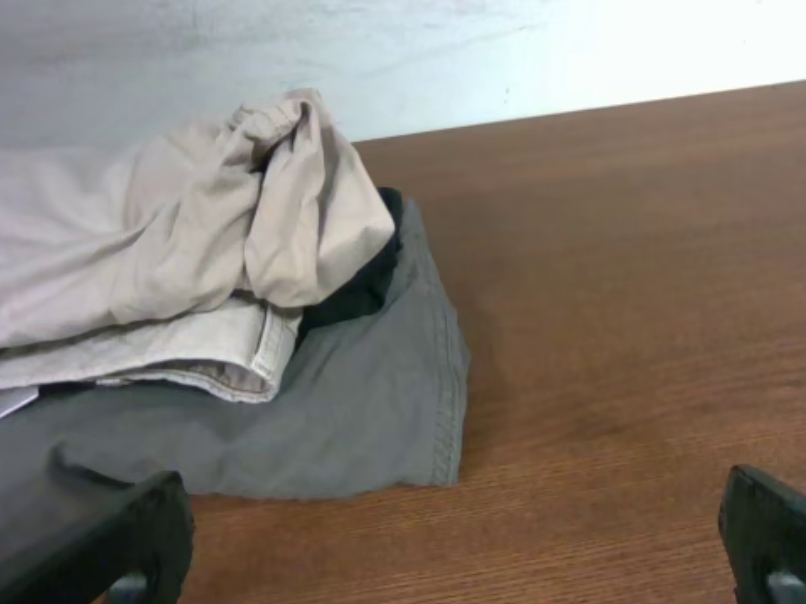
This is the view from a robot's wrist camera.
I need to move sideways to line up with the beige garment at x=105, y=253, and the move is 0.157 m left.
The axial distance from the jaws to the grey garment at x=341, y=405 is 0.129 m.
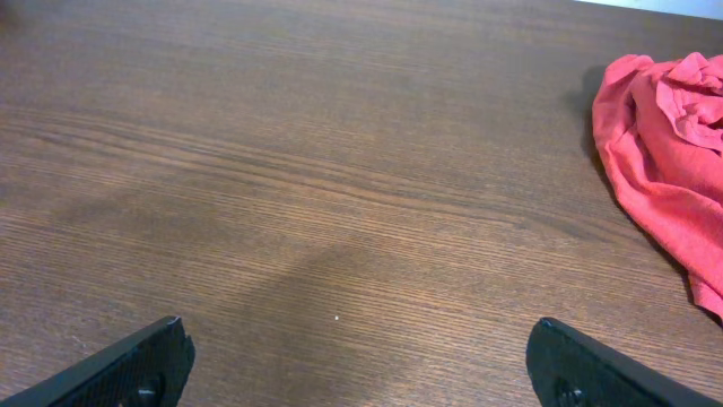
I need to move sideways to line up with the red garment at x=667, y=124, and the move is 0.224 m right.
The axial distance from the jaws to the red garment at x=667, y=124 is 0.194 m.
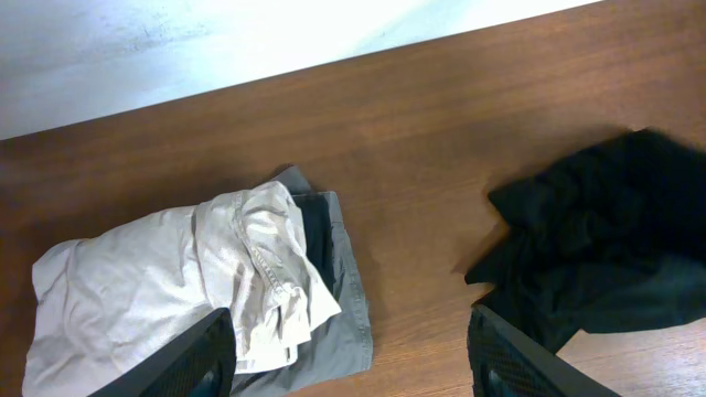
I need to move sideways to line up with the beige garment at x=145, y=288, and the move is 0.216 m left.
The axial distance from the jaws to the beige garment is 0.219 m.
